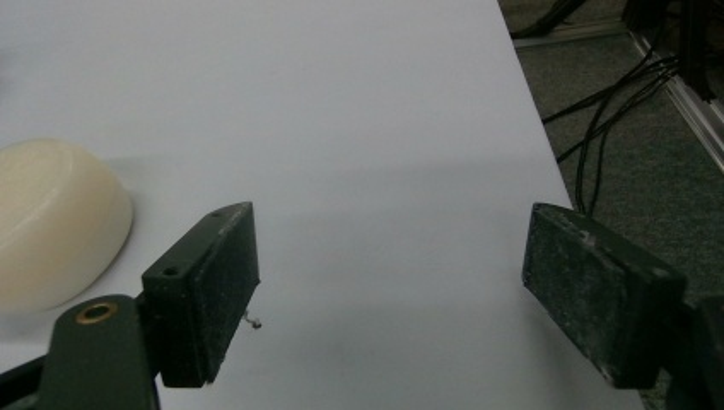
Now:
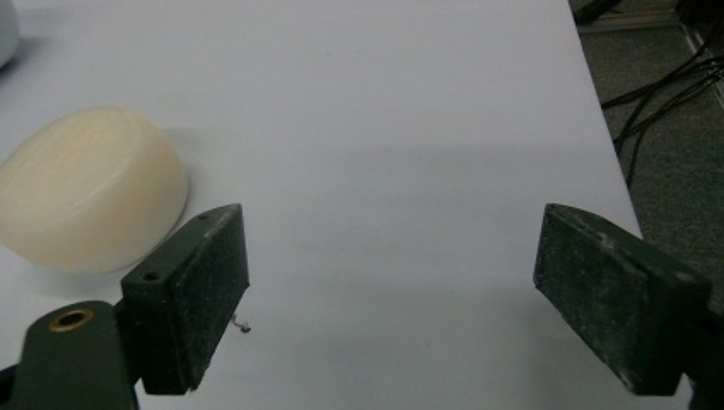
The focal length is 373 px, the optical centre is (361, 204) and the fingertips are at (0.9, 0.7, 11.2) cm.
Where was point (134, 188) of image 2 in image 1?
[66, 218]
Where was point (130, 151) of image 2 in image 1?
[61, 180]
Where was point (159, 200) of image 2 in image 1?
[97, 229]
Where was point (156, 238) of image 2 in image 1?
[94, 271]
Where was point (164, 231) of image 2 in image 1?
[104, 264]
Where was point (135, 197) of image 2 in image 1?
[68, 227]
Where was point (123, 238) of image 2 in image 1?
[58, 271]
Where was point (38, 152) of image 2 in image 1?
out of view
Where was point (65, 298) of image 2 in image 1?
[4, 340]
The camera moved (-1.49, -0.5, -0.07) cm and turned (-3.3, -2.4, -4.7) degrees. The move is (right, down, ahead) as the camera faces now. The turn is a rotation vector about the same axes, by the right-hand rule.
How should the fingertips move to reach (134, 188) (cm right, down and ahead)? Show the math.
Same point in image 1: (66, 218)
Lens distortion: small
With the camera's turn undone = (66, 218) rotated by (3.3, 2.4, 4.7) degrees = (91, 174)
Shift in x = 91 - 134 = -43 px
Pixels from centre = 91 - 361 = -270 px
Depth = (focal length · move right - pixels from centre · move ahead) / shift = (373 · (-1.49) - (-270) · (-0.07)) / (-43) = (-555.77 - 18.9) / (-43) = -574.67 / (-43) = 13.4 cm
Right of the camera = (x - centre x) · depth / focal length = (134 - 361) · 13.4 / 373 = -8.2 cm
Down from the camera = (y - centre y) · depth / focal length = (188 - 204) · 13.4 / 373 = -0.6 cm
Offset = (right, down, depth) - fingertips = (-8.2, -0.6, 13.4) - (0.9, 0.7, 11.2) = (-9.1, -1.3, 2.2) cm
Between the fingers? no
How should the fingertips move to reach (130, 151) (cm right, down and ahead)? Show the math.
Same point in image 1: (61, 180)
Lens distortion: small
With the camera's turn undone = (61, 180) rotated by (3.3, 2.4, 4.7) degrees = (88, 136)
Shift in x = 88 - 130 = -42 px
Pixels from centre = 88 - 361 = -273 px
Depth = (focal length · move right - pixels from centre · move ahead) / shift = (373 · (-1.49) - (-273) · (-0.07)) / (-42) = (-555.77 - 19.11) / (-42) = -574.88 / (-42) = 13.7 cm
Right of the camera = (x - centre x) · depth / focal length = (130 - 361) · 13.7 / 373 = -8.5 cm
Down from the camera = (y - centre y) · depth / focal length = (151 - 204) · 13.7 / 373 = -1.9 cm
Offset = (right, down, depth) - fingertips = (-8.5, -1.9, 13.7) - (0.9, 0.7, 11.2) = (-9.4, -2.6, 2.5) cm
Between the fingers? no
